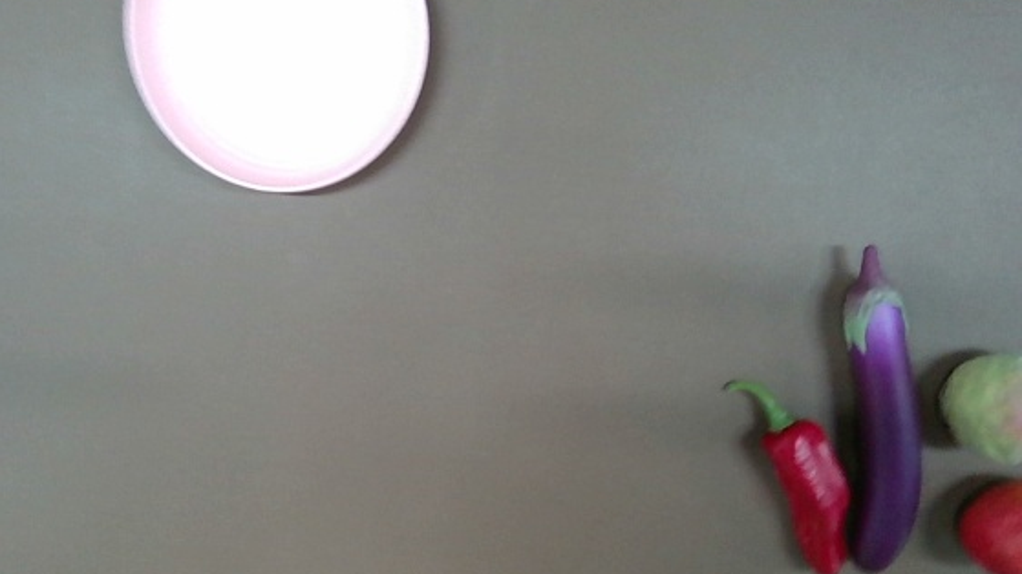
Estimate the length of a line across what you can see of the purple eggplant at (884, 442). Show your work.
Actual span: about 23.3 cm
Opposite edges: (877, 256), (889, 563)
Span in the image = sqrt((889 - 877)^2 + (563 - 256)^2) = 307 px
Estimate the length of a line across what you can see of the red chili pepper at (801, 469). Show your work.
Actual span: about 4.2 cm
Opposite edges: (779, 480), (834, 455)
Span in the image = sqrt((834 - 779)^2 + (480 - 455)^2) = 60 px
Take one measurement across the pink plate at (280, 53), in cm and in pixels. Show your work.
Actual span: about 19.6 cm
Opposite edges: (130, 67), (425, 67)
Span in the image = 425 - 130 = 295 px
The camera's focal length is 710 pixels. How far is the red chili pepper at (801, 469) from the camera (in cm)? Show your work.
Distance = focal length * actual span / span in the image = 710 * 4.2 / 60 = 49.7 cm
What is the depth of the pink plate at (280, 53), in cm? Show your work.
Distance = focal length * actual span / span in the image = 710 * 19.6 / 295 = 47.2 cm
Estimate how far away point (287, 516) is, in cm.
57.9
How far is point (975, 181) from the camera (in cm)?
49.3
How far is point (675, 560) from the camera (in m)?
0.575
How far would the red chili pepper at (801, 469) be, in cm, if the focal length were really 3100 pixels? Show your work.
Distance = focal length * actual span / span in the image = 3100 * 4.2 / 60 = 217.0 cm
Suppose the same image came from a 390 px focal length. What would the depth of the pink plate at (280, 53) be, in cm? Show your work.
Distance = focal length * actual span / span in the image = 390 * 19.6 / 295 = 25.9 cm
